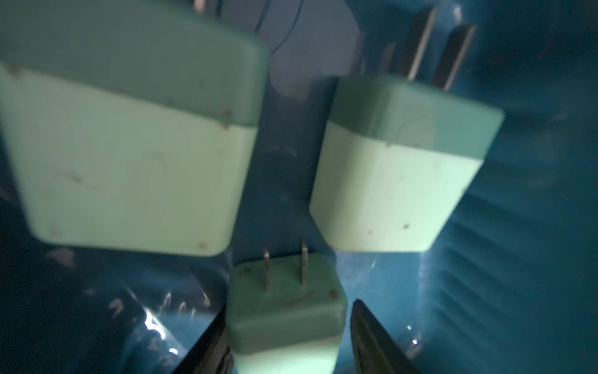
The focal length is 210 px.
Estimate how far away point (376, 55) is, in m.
0.063
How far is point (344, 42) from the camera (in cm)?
6.1
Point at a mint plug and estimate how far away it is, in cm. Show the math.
Location: (285, 320)
Edge pixels: (226, 309), (346, 309)
Span in the image = 346 - 226 = 120 px
Physical span: about 4.2 cm
Distance = focal length * physical span / span in the image = 210 * 4.2 / 120 = 7.3 cm
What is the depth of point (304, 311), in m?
0.071
